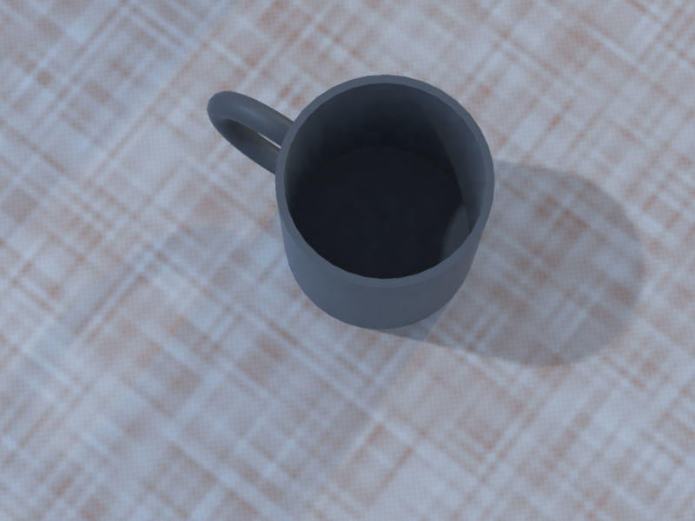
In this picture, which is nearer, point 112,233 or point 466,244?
point 466,244

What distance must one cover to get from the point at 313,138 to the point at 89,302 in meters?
0.11

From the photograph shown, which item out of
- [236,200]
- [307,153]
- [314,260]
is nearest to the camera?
[314,260]

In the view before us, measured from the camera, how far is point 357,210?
2.202 feet

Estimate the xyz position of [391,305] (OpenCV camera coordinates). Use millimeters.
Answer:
(16, 16, 615)

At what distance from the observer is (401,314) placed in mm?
638

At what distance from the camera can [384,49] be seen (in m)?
0.69

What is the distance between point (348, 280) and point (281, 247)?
0.10m

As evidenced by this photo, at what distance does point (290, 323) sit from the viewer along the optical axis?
2.186 ft

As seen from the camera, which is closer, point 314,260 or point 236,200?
point 314,260

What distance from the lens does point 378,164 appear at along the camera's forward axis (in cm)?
67.5

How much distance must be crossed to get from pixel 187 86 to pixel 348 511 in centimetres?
17.9

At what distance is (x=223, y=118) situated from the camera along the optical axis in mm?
622

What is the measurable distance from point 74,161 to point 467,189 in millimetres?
156

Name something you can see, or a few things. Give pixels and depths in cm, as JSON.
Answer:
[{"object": "mug", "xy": [372, 193], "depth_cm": 67.2}]

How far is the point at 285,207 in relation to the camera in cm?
58.7

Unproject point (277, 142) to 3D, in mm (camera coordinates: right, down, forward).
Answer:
(-24, -41, 607)

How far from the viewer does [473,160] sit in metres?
0.61
